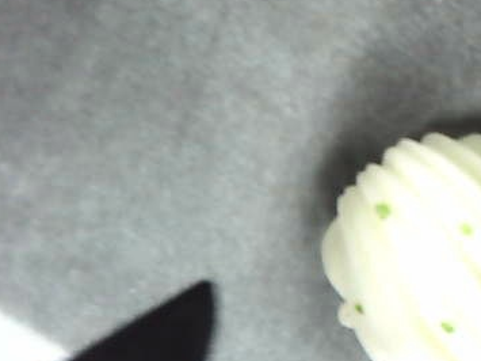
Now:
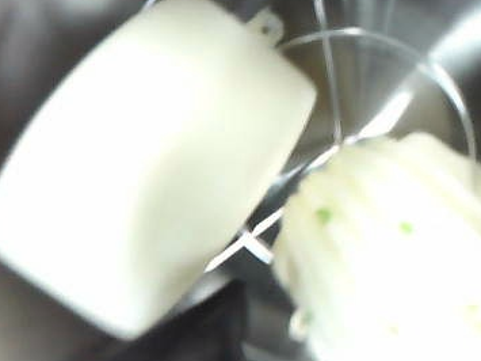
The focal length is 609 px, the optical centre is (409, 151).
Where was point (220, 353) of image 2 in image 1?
on the gripper
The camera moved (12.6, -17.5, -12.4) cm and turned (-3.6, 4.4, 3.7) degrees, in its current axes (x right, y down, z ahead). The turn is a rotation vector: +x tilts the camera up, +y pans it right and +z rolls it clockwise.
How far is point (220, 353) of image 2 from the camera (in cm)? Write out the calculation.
Match in image 1: it moves with the camera, so can't triangulate
Estimated depth ≈ 10.8 cm
